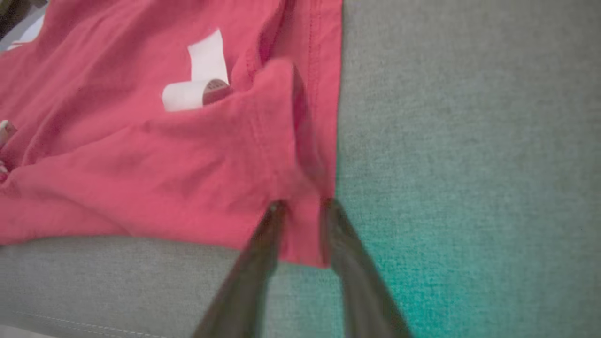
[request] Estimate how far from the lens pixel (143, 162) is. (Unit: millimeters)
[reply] Close to 126 millimeters.
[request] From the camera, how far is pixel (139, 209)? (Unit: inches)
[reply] Pixel (139, 209) sits about 5.1 inches away.
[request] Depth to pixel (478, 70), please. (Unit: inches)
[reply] Maybe 3.9 inches.
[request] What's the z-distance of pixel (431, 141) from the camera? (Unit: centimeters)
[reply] I'd estimate 10.1 centimeters.
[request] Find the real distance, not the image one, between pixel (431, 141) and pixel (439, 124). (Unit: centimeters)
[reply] roughly 0.9 centimeters
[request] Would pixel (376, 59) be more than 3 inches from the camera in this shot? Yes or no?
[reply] yes
